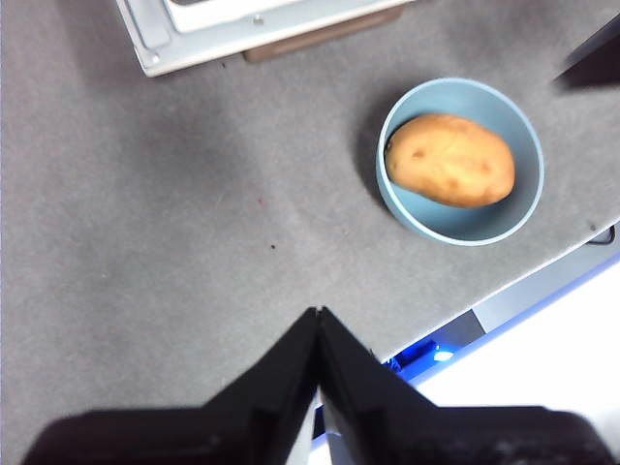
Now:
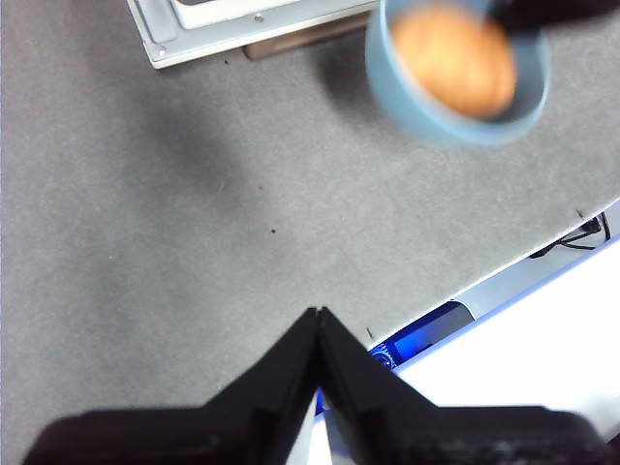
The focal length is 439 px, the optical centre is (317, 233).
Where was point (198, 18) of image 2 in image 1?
[193, 21]
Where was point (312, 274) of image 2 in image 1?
[313, 292]
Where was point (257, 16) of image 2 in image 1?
[256, 19]
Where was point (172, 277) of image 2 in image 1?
[168, 296]
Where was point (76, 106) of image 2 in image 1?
[64, 114]
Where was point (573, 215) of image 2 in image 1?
[586, 228]
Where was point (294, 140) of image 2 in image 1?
[296, 150]
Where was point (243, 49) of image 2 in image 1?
[242, 54]
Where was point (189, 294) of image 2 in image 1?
[185, 313]
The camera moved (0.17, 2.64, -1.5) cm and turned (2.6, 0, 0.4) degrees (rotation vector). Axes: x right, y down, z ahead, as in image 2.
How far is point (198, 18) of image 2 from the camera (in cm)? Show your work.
In image 1: (193, 21)
Lens distortion: small
With the camera's turn undone = (193, 21) rotated by (-2.6, 0, -0.4) degrees = (194, 46)
Parallax in y = 46 - 18 = 28 px
Pixels from centre = 46 - 233 = -187 px
Depth = (focal length * move down - pixels from centre * move ahead) / parallax = (439 * 2.64 - (-187) * (-1.5)) / 28 = (1158.96 - 280.5) / 28 = 878.46 / 28 = 31.4 cm
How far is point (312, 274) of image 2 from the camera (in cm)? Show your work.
In image 1: (313, 292)
Lens distortion: small
With the camera's turn undone = (313, 292) rotated by (-2.6, 0, -0.4) degrees = (313, 312)
Parallax in y = 312 - 274 = 38 px
Pixels from centre = 312 - 233 = 79 px
Depth = (focal length * move down - pixels from centre * move ahead) / parallax = (439 * 2.64 - 79 * (-1.5)) / 38 = (1158.96 - (-118.5)) / 38 = 1277.46 / 38 = 33.6 cm
